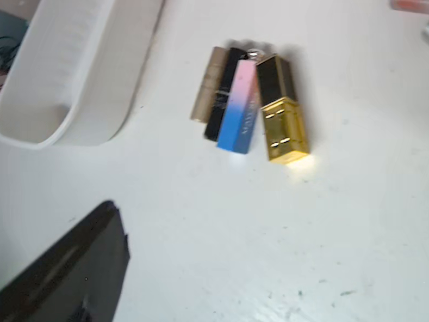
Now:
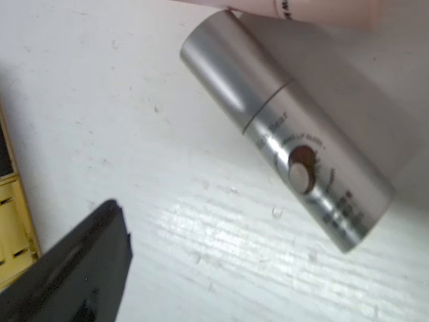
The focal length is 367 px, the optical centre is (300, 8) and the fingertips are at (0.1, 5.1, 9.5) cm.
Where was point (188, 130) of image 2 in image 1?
[411, 81]
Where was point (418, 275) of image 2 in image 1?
out of view
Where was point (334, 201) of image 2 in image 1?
out of view
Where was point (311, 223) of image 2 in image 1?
out of view
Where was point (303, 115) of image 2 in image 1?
out of view
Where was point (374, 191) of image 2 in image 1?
out of view
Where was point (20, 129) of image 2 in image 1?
[303, 80]
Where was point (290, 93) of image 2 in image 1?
out of view
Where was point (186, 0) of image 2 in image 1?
[421, 11]
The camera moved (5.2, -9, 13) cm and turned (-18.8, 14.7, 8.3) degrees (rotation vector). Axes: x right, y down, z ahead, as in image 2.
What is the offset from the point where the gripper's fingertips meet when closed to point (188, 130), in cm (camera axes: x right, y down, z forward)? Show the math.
In image 1: (411, 81)
Lens distortion: small
With the camera's turn undone = (411, 81) rotated by (18.8, -14.7, -8.3) degrees = (313, -51)
Parallax in y = -51 − 130 = -181 px
Pixels from centre = -51 − 8 = -59 px
Depth = (focal length × move down − pixels from centre × move ahead) / parallax = (367 × (-9) − (-59) × 13) / (-181) = (-3303 − (-767)) / (-181) = -2536 / (-181) = 14.0 cm
Right of the camera ≈ -4.3 cm
Down from the camera ≈ 4.3 cm
Offset = (right, down, depth) − fingertips = (-4.3, 4.3, 14.0) − (0.1, 5.1, 9.5) = (-4.4, -0.8, 4.5) cm
Between the fingers? no
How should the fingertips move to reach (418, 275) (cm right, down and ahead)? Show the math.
In image 1: out of view, so can't triangulate
Estimated depth ≈ 11.3 cm
Right of the camera ≈ 3.6 cm
Down from the camera ≈ 7.7 cm
Offset = (right, down, depth) − fingertips = (3.6, 7.7, 11.3) − (0.1, 5.1, 9.5) = (3.5, 2.6, 1.8) cm
Between the fingers? no
